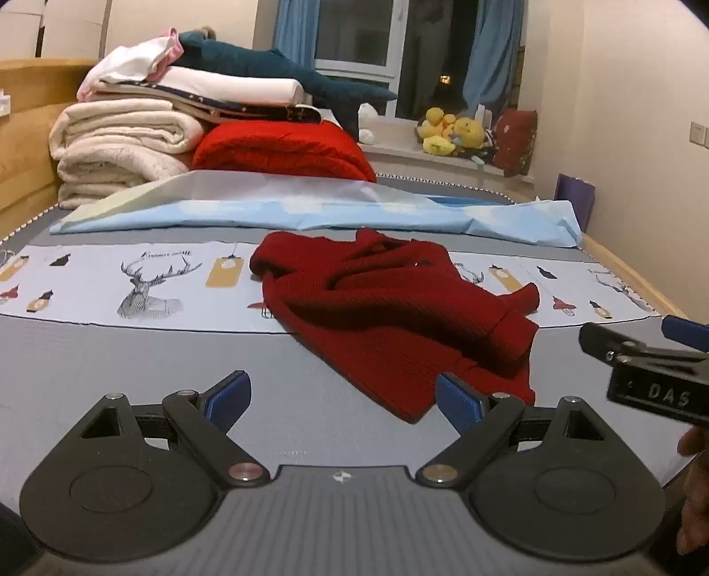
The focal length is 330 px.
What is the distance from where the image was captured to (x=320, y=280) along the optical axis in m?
0.549

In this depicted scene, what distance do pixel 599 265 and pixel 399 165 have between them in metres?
1.015

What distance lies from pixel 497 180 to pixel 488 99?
72.7cm

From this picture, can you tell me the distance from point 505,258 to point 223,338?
741 millimetres

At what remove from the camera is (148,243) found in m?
0.704

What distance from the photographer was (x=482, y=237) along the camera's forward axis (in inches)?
37.29

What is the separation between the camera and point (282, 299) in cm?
51.7

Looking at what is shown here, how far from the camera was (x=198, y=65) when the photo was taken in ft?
2.919

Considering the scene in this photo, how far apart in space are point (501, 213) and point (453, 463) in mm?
1183

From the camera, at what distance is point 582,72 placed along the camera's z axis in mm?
1170

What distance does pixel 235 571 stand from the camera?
0.033 meters

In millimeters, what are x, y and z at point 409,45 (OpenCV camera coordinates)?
(464, -1841, 1851)

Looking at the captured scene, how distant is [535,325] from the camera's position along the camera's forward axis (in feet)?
1.424

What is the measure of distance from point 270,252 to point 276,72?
805 millimetres

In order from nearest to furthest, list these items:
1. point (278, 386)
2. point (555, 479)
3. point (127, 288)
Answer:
point (555, 479) < point (278, 386) < point (127, 288)

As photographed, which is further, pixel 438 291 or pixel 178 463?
pixel 438 291

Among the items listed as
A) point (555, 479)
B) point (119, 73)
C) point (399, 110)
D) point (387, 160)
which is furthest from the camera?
point (399, 110)

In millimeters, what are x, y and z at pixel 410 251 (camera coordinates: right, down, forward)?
(130, -92, 650)

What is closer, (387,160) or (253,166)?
(253,166)

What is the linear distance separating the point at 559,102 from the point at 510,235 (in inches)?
45.15

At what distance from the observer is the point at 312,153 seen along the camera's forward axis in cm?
91.5

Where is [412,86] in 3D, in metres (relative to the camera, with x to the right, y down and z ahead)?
(0.496, -1.558, 2.036)

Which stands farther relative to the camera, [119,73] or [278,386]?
[119,73]
